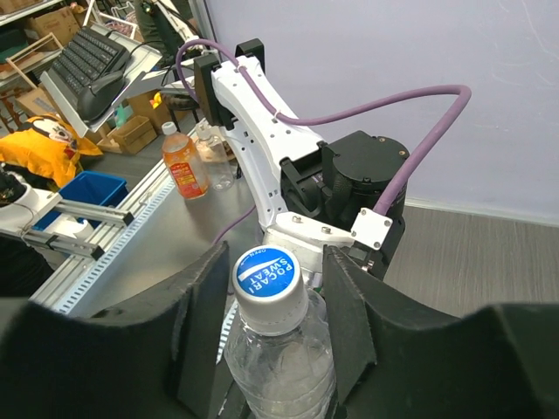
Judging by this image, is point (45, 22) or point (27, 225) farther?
point (45, 22)

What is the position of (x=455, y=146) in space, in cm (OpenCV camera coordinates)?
(36.4, -13.1, 70.8)

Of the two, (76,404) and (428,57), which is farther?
(428,57)

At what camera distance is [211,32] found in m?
0.720

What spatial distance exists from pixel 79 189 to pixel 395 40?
1.683m

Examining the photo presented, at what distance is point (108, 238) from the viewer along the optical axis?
0.860 metres

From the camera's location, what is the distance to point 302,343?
158 millimetres

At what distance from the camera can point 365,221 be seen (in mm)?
186

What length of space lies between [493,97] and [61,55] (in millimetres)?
926

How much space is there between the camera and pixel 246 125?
0.414 meters

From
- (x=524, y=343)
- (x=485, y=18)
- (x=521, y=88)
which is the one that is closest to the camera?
(x=524, y=343)

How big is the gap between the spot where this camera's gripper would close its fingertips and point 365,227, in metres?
0.061

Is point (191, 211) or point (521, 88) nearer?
point (521, 88)

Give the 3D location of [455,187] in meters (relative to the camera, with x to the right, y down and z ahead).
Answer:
(0.398, -0.050, 0.775)

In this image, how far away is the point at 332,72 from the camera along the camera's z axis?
0.703 meters

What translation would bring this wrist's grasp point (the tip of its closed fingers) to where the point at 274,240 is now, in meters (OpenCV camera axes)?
(-0.001, 0.000, 0.047)

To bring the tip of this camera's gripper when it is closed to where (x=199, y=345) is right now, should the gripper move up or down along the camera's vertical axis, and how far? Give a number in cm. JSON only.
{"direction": "down", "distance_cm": 1.9}

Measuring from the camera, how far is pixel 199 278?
0.099m

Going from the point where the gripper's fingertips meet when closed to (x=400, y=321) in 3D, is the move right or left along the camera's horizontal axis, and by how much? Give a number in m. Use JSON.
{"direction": "right", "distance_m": 0.025}

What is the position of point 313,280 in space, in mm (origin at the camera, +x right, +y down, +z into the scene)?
(18, 40, 191)

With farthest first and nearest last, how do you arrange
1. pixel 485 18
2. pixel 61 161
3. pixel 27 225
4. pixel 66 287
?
1. pixel 61 161
2. pixel 27 225
3. pixel 66 287
4. pixel 485 18

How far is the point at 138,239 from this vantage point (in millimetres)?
842

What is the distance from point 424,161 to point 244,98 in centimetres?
51.1

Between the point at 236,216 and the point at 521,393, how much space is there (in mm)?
822

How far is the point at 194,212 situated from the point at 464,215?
63.3 centimetres

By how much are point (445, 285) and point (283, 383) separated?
554 millimetres

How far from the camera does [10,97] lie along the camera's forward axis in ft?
9.658
